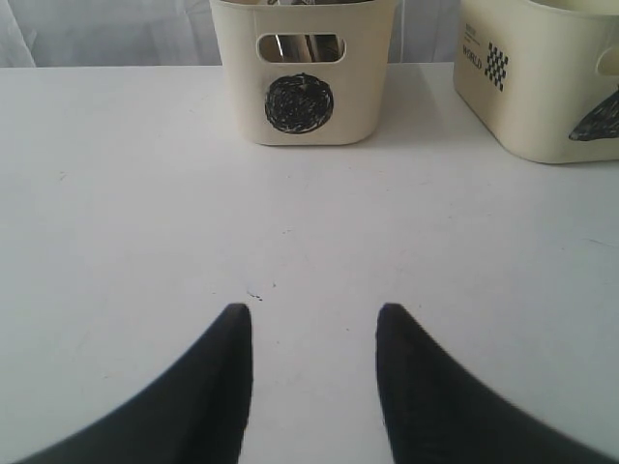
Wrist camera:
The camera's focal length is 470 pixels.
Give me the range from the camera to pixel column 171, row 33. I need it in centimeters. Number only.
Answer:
73.4
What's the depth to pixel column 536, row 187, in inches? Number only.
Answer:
17.2
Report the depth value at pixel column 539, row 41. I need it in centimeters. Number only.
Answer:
40.1
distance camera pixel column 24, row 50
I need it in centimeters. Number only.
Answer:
75.2
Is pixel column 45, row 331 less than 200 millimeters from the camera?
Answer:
no
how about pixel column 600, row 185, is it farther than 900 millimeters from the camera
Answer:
no
